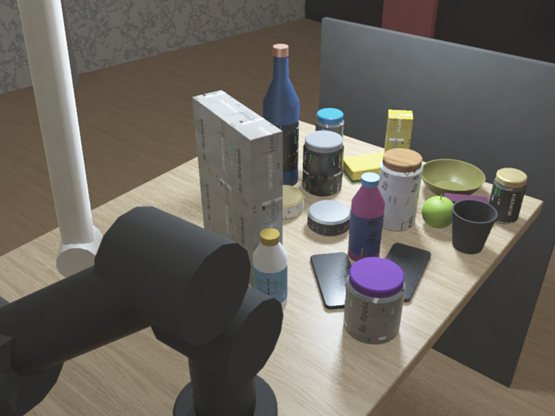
depth to the box at pixel (x=238, y=170): 35.7 in
straight-line distance the bottle at pixel (x=271, y=266) to the jar at pixel (x=322, y=163): 14.3 in
the cup at pixel (x=471, y=231) depth (from camera): 40.9 in
camera depth of the jar at pixel (x=322, y=163): 47.1 in
viewer distance to the bottle at pixel (x=271, y=266): 35.4 in
